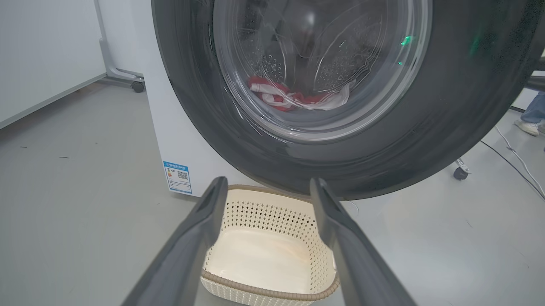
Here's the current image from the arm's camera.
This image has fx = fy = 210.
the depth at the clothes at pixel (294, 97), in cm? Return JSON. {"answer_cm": 47.0}
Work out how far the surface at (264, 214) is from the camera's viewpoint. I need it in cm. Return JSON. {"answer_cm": 55.4}
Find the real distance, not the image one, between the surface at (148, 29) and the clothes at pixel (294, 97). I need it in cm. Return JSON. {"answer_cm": 30.2}
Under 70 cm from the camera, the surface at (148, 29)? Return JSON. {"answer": true}
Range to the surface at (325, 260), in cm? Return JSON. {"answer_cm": 43.9}
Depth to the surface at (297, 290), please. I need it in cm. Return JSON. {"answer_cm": 47.8}
